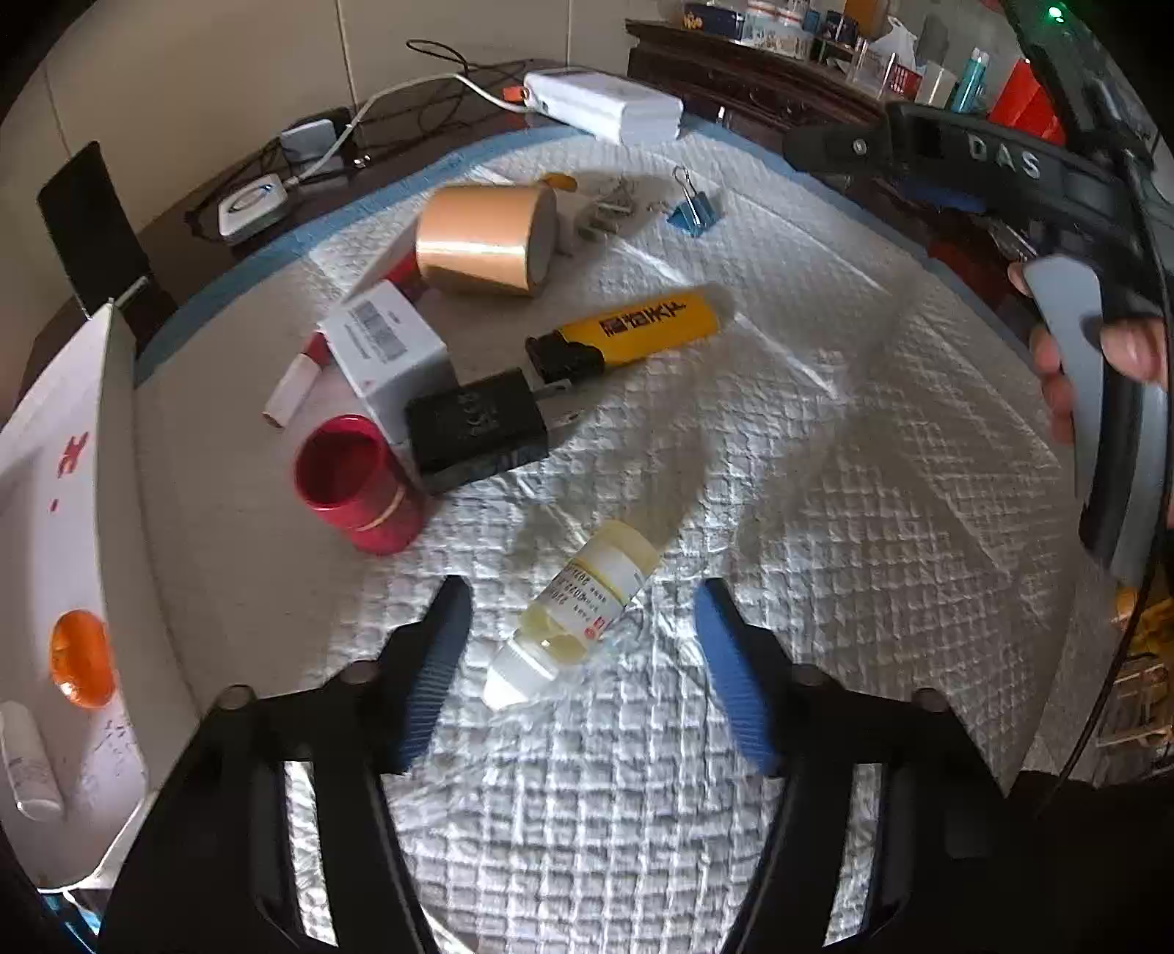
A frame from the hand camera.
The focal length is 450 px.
> Would the beige roll have a smaller row number than the white bottle at [560, 627] in an image array where row 0 is the top?
Yes.
> To slide the white box at [393, 359] toward the centre of the photo, which side of it should you push on, left or right?
Left.
